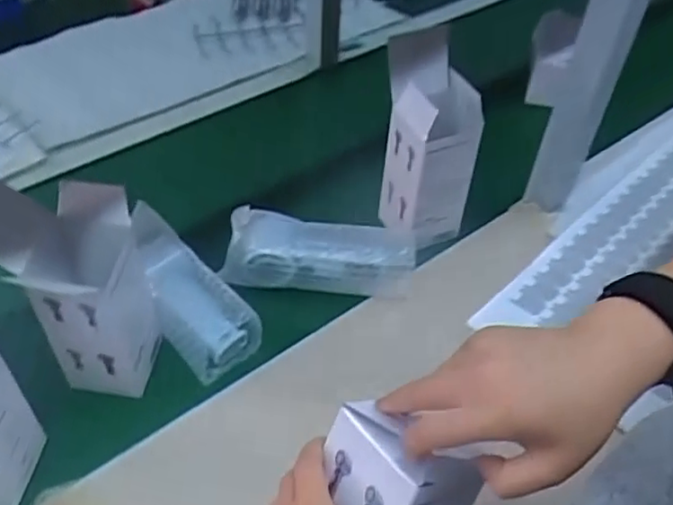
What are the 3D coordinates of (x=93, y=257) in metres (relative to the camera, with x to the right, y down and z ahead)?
(-0.206, 0.004, 0.537)

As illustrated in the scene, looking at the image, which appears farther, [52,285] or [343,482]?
[52,285]

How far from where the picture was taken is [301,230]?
68.3 cm

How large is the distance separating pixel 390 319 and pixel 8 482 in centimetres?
39.0

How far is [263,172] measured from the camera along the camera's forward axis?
891mm

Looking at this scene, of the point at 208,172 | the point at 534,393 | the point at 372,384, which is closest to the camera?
the point at 534,393

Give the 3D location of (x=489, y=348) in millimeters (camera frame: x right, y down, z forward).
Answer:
(78, 49, 331)

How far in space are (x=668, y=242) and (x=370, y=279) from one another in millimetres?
369

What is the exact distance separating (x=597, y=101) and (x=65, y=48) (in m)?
0.779

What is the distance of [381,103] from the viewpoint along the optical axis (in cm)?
67.8

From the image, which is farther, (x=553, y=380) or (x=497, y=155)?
(x=497, y=155)

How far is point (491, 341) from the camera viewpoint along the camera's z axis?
13.14 inches

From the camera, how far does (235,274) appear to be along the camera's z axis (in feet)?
2.285

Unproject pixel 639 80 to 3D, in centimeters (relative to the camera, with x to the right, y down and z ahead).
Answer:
(34.7, -19.7, 75.1)

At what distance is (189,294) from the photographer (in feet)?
2.082

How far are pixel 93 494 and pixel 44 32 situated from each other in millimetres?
754

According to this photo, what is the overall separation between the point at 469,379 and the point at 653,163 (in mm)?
645

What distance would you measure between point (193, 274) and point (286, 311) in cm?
12.2

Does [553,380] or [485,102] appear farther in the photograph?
[485,102]

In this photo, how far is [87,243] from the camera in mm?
533

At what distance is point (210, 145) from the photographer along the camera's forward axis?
843 mm

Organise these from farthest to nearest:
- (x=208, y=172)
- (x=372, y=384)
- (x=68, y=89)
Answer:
1. (x=68, y=89)
2. (x=208, y=172)
3. (x=372, y=384)

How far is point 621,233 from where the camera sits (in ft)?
2.515
